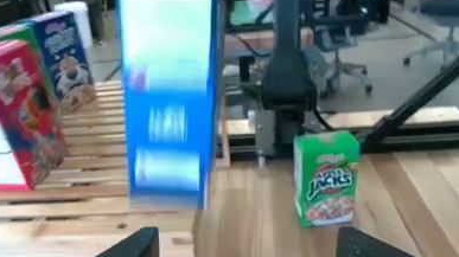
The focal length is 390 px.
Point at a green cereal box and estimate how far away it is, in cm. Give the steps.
Pixel: (327, 152)
Edge pixels: (294, 179), (356, 179)
Apparent span = 356 − 294 = 62 px
True span ≈ 7.9 cm
Depth = focal length × true span / apparent span = 390 × 7.9 / 62 = 49.7 cm
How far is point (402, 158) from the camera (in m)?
0.660
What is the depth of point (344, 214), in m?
0.525
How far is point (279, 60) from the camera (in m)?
0.616
